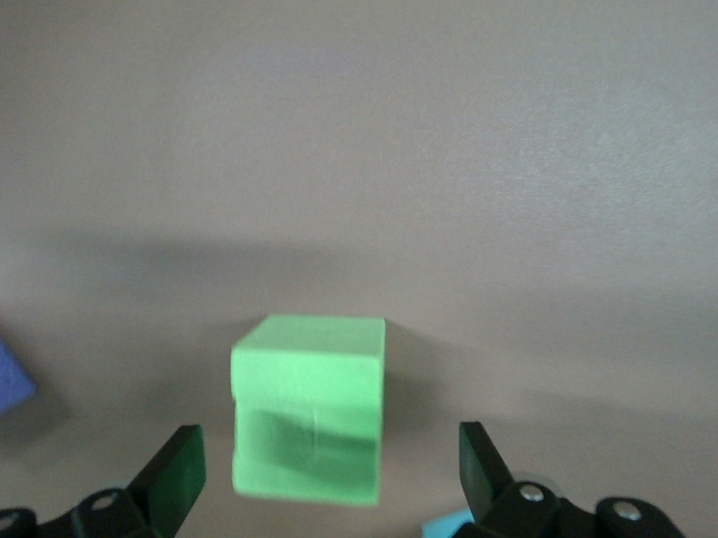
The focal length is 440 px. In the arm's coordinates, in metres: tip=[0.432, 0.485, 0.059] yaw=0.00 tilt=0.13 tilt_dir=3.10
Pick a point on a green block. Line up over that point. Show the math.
Green block: pixel (307, 372)
Where the gripper would land: (333, 427)
Offset right in the image ≈ -0.010 m
Offset up in the image ≈ 0.020 m
Image right, in the arm's axes = (cos(yaw), sin(yaw)) = (cos(0.00), sin(0.00)) = (1.000, 0.000)
Image up, in the arm's axes = (-sin(yaw), cos(yaw)) = (0.000, 1.000)
Move = offset right × image right + offset up × image up = -0.010 × (1.000, 0.000) + 0.020 × (0.000, 1.000) = (-0.010, 0.020) m
Goal = tip + move = (0.432, 0.485) + (-0.010, 0.020) = (0.422, 0.505) m
Length of the move = √((-0.010)² + 0.020²) = 0.022 m
Lined up already (within 0.02 m)? 0.022 ≥ 0.02, so no
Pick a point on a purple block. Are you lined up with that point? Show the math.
Purple block: pixel (16, 383)
Where the gripper would land: (333, 427)
Offset right in the image ≈ -0.191 m
Offset up in the image ≈ -0.010 m (measured in the arm's xy plane; from this camera angle, the point appears above the landing spot)
Image right, in the arm's axes = (cos(yaw), sin(yaw)) = (cos(0.00), sin(0.00)) = (1.000, 0.000)
Image up, in the arm's axes = (-sin(yaw), cos(yaw)) = (0.000, 1.000)
Move = offset right × image right + offset up × image up = -0.191 × (1.000, 0.000) + (-0.010) × (0.000, 1.000) = (-0.191, -0.010) m
Goal = tip + move = (0.432, 0.485) + (-0.191, -0.010) = (0.241, 0.475) m
Length of the move = √((-0.191)² + (-0.010)²) = 0.191 m
Lined up (within 0.02 m)? 0.191 ≥ 0.02, so no
